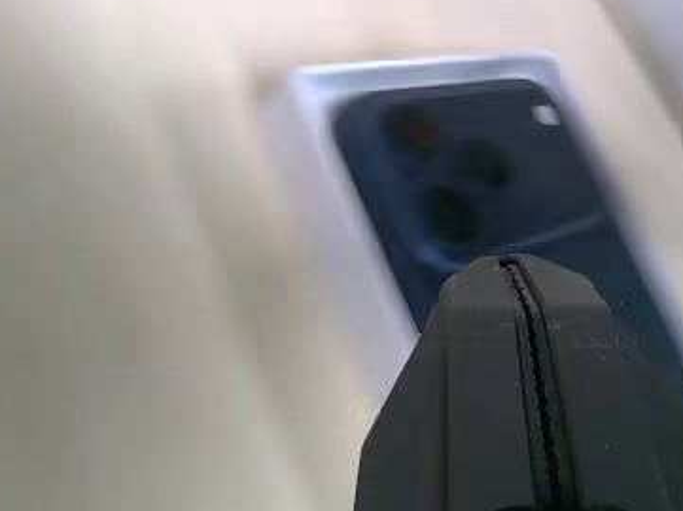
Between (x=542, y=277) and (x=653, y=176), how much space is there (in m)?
0.161

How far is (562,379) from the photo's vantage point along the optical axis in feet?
0.218

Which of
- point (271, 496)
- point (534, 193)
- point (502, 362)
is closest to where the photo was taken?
point (502, 362)

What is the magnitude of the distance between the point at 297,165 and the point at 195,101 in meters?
0.024

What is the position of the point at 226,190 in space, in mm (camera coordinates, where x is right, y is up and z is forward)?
(-22, 13, 147)

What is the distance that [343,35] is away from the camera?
0.174 m

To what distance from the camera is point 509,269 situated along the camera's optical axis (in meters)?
0.090

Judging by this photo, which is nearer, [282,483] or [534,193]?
[282,483]

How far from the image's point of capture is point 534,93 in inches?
7.71

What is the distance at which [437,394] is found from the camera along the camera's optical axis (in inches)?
2.70

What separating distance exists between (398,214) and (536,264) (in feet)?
0.222

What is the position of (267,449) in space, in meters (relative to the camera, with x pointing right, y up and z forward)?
(-0.012, -0.034, 0.133)

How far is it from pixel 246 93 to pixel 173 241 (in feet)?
0.122

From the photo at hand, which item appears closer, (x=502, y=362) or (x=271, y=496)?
(x=502, y=362)

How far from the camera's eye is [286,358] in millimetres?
141

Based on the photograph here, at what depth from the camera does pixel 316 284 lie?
149mm

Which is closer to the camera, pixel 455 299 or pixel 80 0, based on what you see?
pixel 455 299

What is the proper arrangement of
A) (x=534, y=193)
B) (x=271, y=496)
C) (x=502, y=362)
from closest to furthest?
(x=502, y=362), (x=271, y=496), (x=534, y=193)

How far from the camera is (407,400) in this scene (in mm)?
70

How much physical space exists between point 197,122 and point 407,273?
0.052 metres

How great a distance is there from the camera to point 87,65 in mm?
141

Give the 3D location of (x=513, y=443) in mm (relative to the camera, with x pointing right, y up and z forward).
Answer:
(14, -16, 62)

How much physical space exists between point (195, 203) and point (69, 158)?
0.023 metres
